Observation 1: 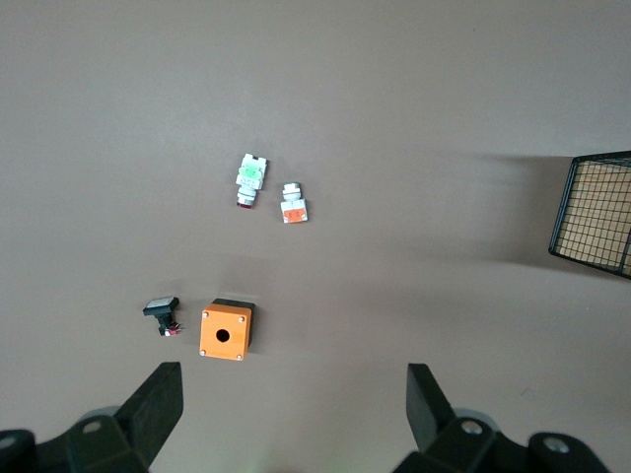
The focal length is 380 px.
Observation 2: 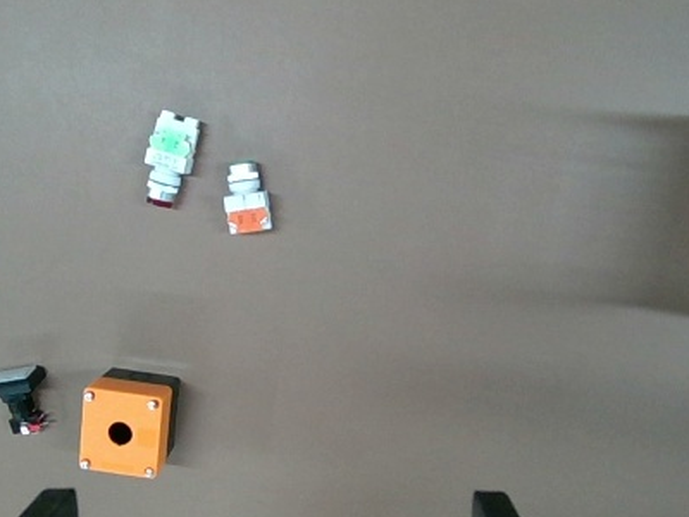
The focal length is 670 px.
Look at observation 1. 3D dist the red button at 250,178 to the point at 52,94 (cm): 35.7
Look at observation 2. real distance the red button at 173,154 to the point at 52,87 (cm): 13.4
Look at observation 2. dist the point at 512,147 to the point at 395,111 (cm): 11.0
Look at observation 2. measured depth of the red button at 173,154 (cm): 58.8
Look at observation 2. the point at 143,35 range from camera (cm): 59.8
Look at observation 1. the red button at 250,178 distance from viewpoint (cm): 60.1
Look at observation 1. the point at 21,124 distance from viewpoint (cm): 62.7
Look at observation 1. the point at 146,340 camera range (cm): 67.6
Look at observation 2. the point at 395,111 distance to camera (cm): 60.5
